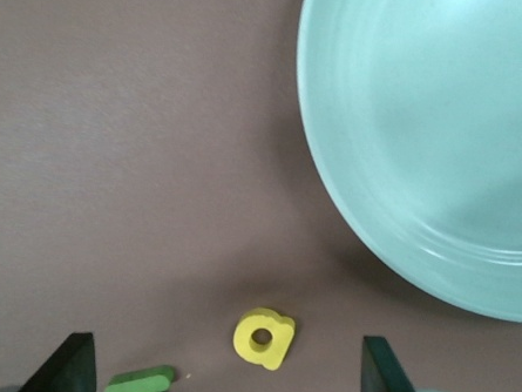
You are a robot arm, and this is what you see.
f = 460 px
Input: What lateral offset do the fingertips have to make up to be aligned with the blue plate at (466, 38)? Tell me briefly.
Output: 9.3 cm to the right, approximately.
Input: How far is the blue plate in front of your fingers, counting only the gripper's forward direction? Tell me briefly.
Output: Estimated 3.0 cm.
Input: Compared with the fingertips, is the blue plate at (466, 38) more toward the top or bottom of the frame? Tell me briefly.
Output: The blue plate at (466, 38) is closer to the top edge than the fingertips.
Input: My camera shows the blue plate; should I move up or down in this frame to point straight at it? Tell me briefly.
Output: Up, in the image.
